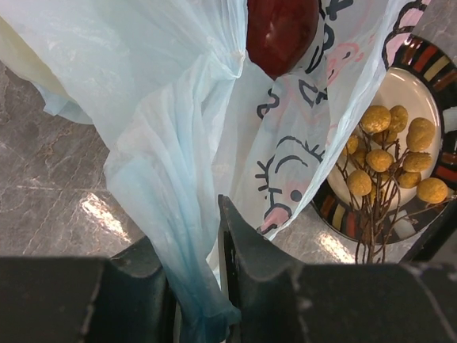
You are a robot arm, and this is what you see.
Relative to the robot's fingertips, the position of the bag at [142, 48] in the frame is higher.
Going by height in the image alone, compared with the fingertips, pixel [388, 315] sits lower.
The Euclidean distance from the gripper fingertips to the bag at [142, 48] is 95 mm.
